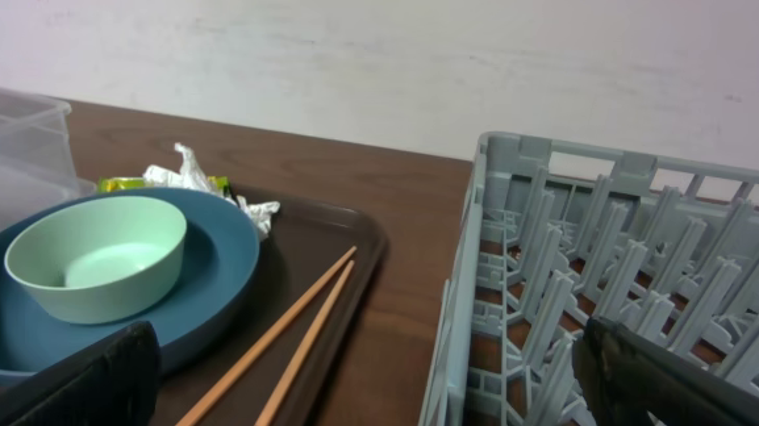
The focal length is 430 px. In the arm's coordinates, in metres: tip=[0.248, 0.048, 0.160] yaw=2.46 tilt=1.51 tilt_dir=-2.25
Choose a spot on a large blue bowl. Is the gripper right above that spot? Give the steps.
Large blue bowl: at (5, 339)
Going straight down, the gripper lands: below the image
Error right in the image ~ -0.230 m
Error up in the image ~ 0.134 m
Image right, in the arm's axes = (cos(yaw), sin(yaw)) = (cos(2.46), sin(2.46)) = (-0.777, 0.630)
Image up, in the arm's axes = (-sin(yaw), cos(yaw)) = (-0.630, -0.777)
Move = error right * image right + error up * image up = -0.230 * (-0.777, 0.630) + 0.134 * (-0.630, -0.777) = (0.094, -0.249) m
New position = tip + move = (0.248, 0.048) + (0.094, -0.249) = (0.342, -0.201) m
Length of the move = sqrt(0.094**2 + (-0.249)**2) = 0.266 m
Lined up (within 0.02 m)? 0.266 >= 0.02, so no
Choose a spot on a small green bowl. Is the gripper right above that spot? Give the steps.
Small green bowl: at (94, 260)
Going straight down, the gripper lands: below the image
Error right in the image ~ -0.220 m
Error up in the image ~ 0.220 m
Image right, in the arm's axes = (cos(yaw), sin(yaw)) = (cos(2.46), sin(2.46)) = (-0.777, 0.630)
Image up, in the arm's axes = (-sin(yaw), cos(yaw)) = (-0.630, -0.777)
Move = error right * image right + error up * image up = -0.220 * (-0.777, 0.630) + 0.220 * (-0.630, -0.777) = (0.032, -0.310) m
New position = tip + move = (0.248, 0.048) + (0.032, -0.310) = (0.280, -0.262) m
Length of the move = sqrt(0.032**2 + (-0.310)**2) = 0.312 m
Lined up (within 0.02 m)? 0.312 >= 0.02, so no
